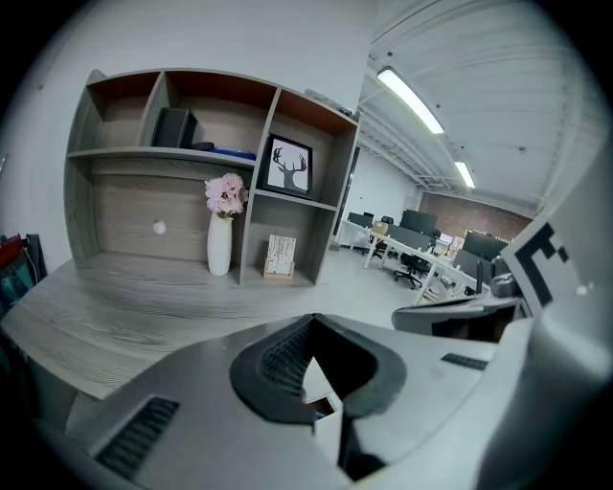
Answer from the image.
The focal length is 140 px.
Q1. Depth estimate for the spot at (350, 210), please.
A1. The camera is separated from the spot at (350, 210) by 374 cm.

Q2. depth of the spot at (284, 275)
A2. Looking through the camera, the spot at (284, 275) is about 50 cm away.

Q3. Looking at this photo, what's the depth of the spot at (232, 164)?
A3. From where the picture was taken, the spot at (232, 164) is about 31 cm away.

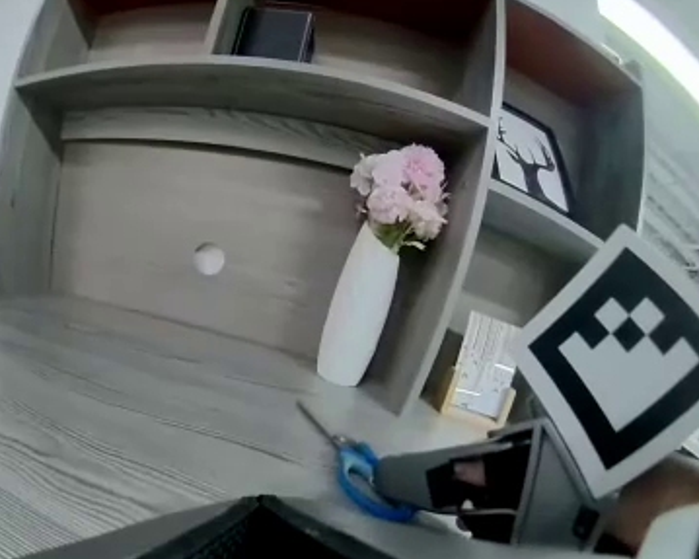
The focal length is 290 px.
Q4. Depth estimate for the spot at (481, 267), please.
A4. The camera is separated from the spot at (481, 267) by 47 cm.

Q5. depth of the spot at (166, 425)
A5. Looking through the camera, the spot at (166, 425) is about 17 cm away.

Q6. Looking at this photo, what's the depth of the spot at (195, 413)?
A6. From where the picture was taken, the spot at (195, 413) is about 20 cm away.

